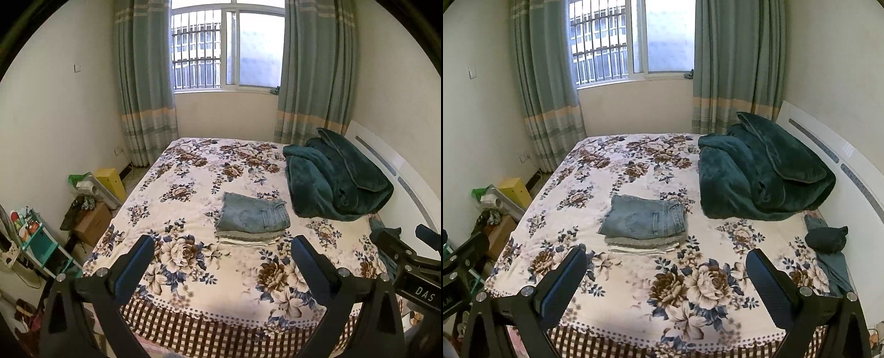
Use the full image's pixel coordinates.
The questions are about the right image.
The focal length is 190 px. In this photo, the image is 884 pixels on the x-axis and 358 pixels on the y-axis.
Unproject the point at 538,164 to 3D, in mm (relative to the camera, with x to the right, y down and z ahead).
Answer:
(-1598, -221, 2071)

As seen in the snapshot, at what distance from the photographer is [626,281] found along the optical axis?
63.8 cm

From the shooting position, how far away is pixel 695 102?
5.369ft

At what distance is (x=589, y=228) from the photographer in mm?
851

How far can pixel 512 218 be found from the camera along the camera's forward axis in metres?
1.31

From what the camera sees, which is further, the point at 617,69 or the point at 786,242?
the point at 617,69

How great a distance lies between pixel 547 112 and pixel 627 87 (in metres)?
0.90

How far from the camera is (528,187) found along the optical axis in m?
1.88

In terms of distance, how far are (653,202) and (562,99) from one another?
163.0cm

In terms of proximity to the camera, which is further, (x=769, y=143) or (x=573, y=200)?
(x=573, y=200)

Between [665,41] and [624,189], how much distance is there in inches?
58.19

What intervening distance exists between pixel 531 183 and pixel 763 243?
2409 millimetres

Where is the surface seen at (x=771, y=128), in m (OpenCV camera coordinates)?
(0.648, -0.323, 1.006)

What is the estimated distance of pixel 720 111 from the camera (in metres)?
1.67

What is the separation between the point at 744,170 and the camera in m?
0.93

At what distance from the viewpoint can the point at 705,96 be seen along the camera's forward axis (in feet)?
5.12

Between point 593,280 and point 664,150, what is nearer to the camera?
point 593,280
